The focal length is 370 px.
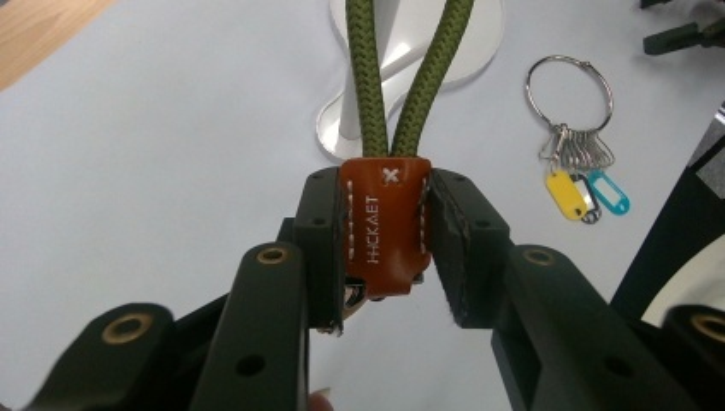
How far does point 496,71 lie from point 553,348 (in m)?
0.350

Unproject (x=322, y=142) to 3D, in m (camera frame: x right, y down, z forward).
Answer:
(-0.033, -0.052, 0.307)

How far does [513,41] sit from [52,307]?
1.485 ft

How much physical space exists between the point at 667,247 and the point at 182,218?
506 millimetres

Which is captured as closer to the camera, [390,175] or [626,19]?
[390,175]

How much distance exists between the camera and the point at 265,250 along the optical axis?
0.252ft

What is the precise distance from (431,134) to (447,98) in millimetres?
40

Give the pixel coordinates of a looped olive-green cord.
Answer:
(424, 89)

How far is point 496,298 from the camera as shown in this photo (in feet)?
0.265

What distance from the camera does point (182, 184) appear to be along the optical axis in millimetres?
296

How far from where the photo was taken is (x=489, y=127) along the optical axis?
34.2 centimetres

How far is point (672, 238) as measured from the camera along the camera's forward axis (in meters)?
0.421

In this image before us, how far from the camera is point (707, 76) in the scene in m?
0.388

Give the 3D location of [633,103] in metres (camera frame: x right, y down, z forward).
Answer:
(0.272, -0.103, 0.369)

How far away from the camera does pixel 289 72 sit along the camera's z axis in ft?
1.074

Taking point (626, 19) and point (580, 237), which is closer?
point (580, 237)

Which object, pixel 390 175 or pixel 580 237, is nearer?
pixel 390 175

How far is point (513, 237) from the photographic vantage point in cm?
32.4
